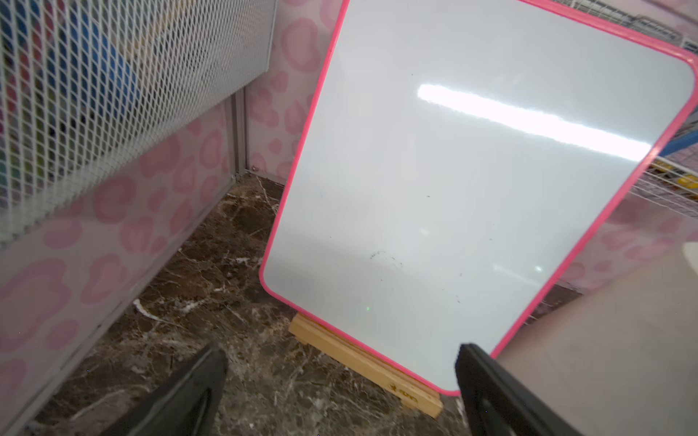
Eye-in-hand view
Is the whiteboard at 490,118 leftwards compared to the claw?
no
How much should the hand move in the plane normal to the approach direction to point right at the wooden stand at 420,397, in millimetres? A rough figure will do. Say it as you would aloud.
eighty-eight millimetres right; two hundred millimetres down
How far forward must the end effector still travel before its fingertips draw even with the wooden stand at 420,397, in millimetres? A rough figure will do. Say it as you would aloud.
ninety-four millimetres
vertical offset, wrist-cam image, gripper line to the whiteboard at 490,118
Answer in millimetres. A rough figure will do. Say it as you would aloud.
sixty-five millimetres up
